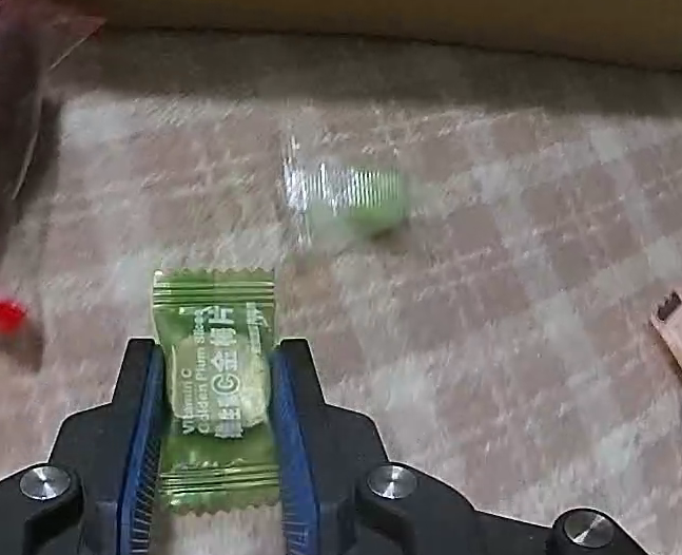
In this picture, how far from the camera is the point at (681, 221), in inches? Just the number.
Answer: 7.4
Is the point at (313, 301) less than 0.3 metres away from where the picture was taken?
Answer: Yes
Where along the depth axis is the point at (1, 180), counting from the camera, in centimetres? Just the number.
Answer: 11.1
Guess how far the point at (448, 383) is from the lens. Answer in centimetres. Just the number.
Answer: 14.5
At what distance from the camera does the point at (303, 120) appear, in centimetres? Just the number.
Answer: 15.7
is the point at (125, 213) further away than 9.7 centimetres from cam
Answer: Yes
